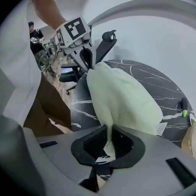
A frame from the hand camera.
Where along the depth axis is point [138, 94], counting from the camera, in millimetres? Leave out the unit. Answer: 152
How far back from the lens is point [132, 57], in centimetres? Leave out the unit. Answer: 62.5
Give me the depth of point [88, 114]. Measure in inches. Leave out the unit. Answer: 5.6
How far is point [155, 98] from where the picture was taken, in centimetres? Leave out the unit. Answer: 15.7
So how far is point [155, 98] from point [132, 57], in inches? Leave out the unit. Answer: 31.3
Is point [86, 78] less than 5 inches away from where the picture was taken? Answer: no
